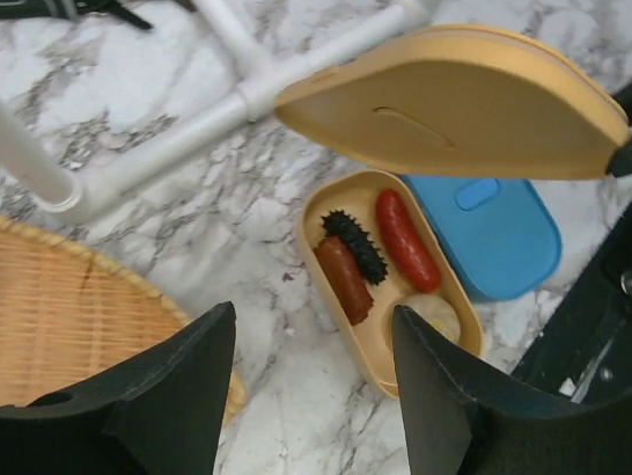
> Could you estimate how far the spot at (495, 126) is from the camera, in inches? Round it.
7 inches
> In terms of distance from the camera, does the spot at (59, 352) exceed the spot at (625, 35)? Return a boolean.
false
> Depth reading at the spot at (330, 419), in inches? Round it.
14 inches
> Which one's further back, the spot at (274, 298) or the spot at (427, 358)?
the spot at (274, 298)
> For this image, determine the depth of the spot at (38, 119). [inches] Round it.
15 inches
